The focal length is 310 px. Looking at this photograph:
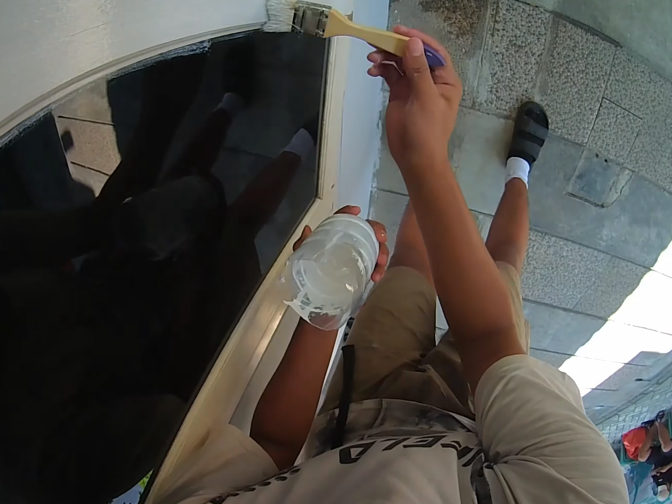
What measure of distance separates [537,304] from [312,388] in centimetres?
134.6

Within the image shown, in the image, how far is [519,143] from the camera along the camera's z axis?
837mm

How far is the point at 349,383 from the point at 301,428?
4.64 inches

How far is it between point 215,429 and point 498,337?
1.266 feet

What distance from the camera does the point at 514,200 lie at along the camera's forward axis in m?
0.78

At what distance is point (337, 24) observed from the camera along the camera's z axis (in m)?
0.22

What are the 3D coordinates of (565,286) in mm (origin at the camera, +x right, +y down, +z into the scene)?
(1091, 167, 1197)

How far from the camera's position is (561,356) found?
1.53 metres

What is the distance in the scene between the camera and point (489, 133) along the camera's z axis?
2.974 feet

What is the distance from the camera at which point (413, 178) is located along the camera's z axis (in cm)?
30.9

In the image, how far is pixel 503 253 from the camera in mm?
667

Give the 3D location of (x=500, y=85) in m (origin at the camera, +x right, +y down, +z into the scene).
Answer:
(0.514, -0.527, 0.788)

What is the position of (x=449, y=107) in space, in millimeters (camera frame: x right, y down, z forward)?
(103, -132, 252)

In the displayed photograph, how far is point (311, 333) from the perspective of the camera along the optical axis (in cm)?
43.2

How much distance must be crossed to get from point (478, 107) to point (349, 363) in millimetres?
863

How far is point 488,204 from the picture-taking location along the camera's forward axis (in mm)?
1098
